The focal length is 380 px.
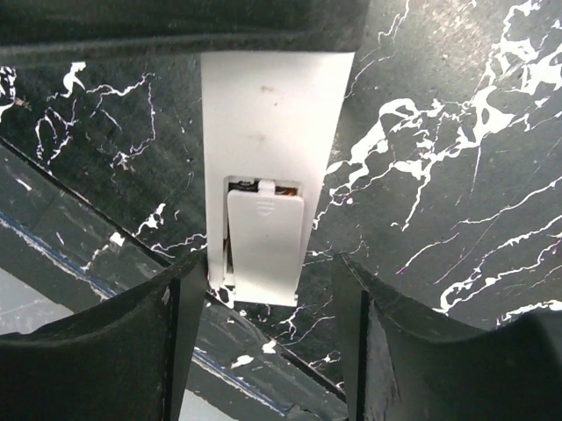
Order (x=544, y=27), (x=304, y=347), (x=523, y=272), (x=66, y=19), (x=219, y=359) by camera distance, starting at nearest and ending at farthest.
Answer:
(x=66, y=19) → (x=544, y=27) → (x=523, y=272) → (x=304, y=347) → (x=219, y=359)

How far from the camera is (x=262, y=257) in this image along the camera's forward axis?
13.4 centimetres

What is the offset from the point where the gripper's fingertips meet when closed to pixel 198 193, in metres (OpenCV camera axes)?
(-0.053, -0.031, 0.122)

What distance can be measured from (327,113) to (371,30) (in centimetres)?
13.4

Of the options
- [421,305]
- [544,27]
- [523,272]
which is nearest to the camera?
[421,305]

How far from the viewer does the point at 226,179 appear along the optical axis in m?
0.11

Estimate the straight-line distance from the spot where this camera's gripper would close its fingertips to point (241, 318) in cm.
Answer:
20.2

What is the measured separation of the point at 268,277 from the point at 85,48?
0.317 feet

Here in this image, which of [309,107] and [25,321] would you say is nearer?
[309,107]

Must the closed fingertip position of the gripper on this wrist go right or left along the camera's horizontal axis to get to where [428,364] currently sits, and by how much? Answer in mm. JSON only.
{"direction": "right", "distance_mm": 26}

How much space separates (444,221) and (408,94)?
9.2 centimetres

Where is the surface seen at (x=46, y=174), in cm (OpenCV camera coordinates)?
(-17.4, -2.7, 28.5)

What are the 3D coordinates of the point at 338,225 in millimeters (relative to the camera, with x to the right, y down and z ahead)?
(41, 11, 269)

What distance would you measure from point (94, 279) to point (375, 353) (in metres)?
0.32

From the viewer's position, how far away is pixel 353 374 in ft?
0.34

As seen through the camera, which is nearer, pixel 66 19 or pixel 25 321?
pixel 66 19

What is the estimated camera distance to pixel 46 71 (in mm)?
240

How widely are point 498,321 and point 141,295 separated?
0.963 feet

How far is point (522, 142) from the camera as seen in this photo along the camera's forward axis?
0.724 ft

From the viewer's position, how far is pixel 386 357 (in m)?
0.07

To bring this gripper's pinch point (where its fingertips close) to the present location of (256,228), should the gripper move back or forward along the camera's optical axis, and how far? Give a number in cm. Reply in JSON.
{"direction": "back", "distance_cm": 2.5}

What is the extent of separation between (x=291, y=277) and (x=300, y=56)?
0.08 m

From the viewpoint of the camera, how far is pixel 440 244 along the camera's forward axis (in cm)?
26.5

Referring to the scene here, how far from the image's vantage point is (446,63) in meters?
0.20

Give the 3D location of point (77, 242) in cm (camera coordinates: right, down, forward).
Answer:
(-16.8, 2.7, 31.6)

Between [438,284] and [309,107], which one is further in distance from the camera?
[438,284]

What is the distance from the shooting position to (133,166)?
268 mm
